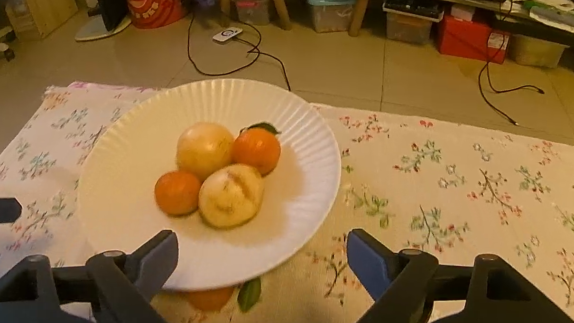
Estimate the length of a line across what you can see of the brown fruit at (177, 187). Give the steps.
Real span ≈ 3.5 cm
Edge pixels: (177, 170), (177, 215)
Span in the image = 215 − 170 = 45 px
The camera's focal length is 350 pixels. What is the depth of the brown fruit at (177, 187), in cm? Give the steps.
Distance = focal length × real span / span in the image = 350 × 3.5 / 45 = 27.2 cm
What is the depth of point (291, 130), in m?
0.30
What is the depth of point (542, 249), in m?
0.21
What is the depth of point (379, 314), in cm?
6.5
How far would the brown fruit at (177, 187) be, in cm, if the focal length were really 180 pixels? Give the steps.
Distance = focal length × real span / span in the image = 180 × 3.5 / 45 = 14.0 cm
